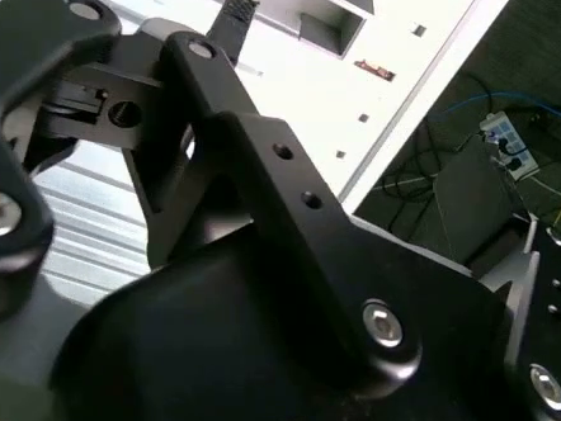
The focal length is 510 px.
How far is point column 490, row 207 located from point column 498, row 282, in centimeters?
2.8 centimeters.
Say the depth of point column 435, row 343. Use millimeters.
81 millimeters.
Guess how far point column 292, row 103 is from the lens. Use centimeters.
38.3 centimeters.
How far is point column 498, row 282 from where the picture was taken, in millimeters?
109 millimeters.
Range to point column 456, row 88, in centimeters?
123.9 centimeters.
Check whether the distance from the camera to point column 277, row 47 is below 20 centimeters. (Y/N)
N.
